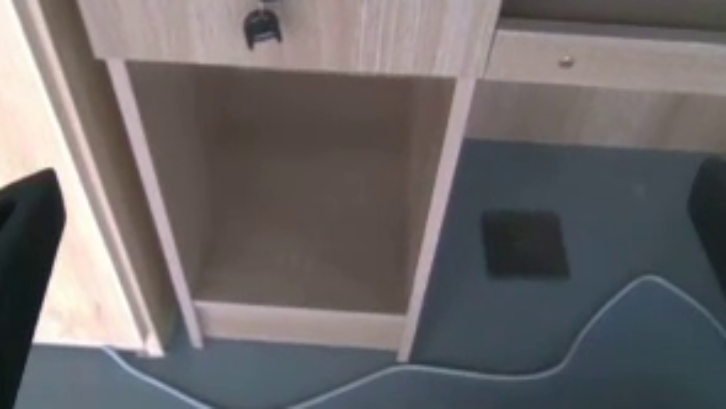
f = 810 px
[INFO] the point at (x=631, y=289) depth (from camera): 1149 millimetres
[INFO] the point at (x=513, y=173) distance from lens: 1243 millimetres
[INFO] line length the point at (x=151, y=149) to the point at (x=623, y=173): 793 millimetres
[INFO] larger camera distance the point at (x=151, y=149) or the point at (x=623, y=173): The point at (x=623, y=173)
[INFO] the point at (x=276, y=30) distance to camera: 535 millimetres
